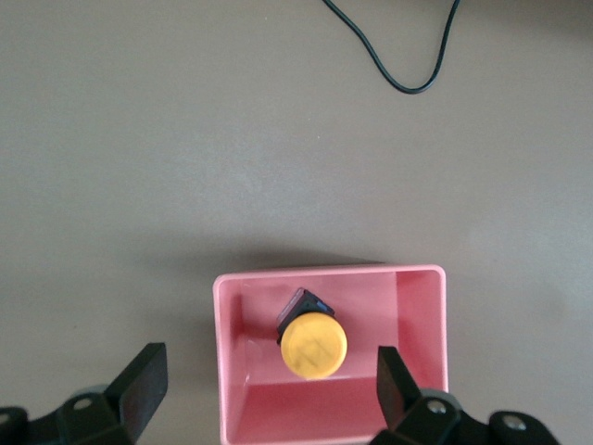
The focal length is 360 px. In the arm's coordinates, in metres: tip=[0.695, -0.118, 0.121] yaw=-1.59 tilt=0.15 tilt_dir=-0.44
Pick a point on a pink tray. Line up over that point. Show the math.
Pink tray: pixel (422, 306)
Where the gripper would land: (274, 301)
Gap right in the picture ≈ 0.105 m
Gap up in the picture ≈ 0.002 m
Picture right, in the arm's axes = (cos(yaw), sin(yaw)) = (cos(-1.59), sin(-1.59)) = (-0.019, -1.000)
Picture up, in the arm's axes = (-sin(yaw), cos(yaw)) = (1.000, -0.019)
Move = gap right · picture right + gap up · picture up = 0.105 · (-0.019, -1.000) + 0.002 · (1.000, -0.019) = (0.000, -0.105) m
New position = tip + move = (0.695, -0.118) + (0.000, -0.105) = (0.695, -0.223) m
Length of the move = √(0.000² + (-0.105)²) = 0.105 m
Already lined up (within 0.02 m)? 0.105 ≥ 0.02, so no
